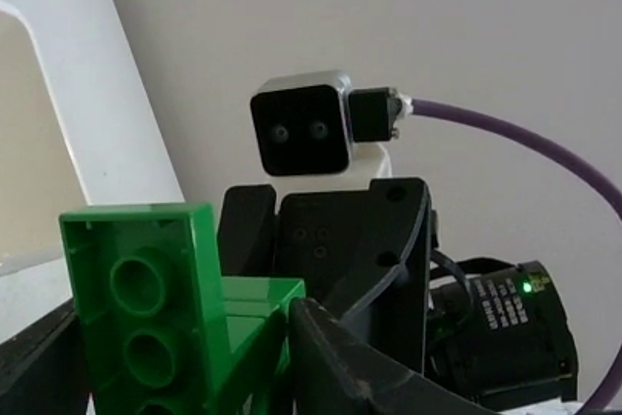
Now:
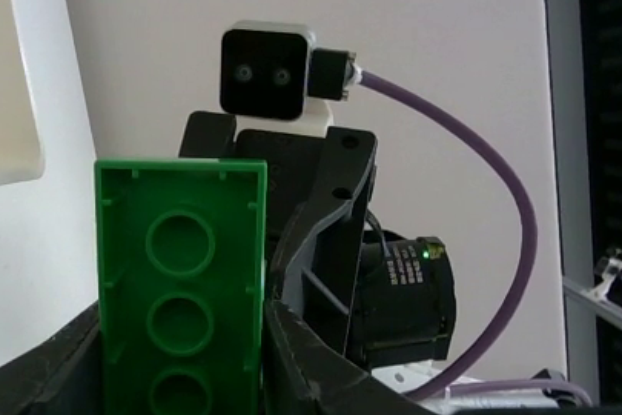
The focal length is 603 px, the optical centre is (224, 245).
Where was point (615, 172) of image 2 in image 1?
out of view
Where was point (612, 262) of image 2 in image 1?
out of view
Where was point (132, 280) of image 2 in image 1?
moved
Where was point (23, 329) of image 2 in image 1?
hidden
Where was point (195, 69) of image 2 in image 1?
hidden
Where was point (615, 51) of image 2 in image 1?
out of view
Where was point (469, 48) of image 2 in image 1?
[556, 34]
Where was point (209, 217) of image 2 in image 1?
moved
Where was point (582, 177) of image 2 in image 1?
out of view
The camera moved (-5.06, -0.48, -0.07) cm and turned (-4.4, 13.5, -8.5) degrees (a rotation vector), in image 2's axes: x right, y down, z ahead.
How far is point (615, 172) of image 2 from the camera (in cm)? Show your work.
In image 1: out of view, so can't triangulate
Depth by eye ≈ 370.4 cm
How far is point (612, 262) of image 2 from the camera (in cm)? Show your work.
In image 1: out of view, so can't triangulate
Depth by eye ≈ 154.6 cm
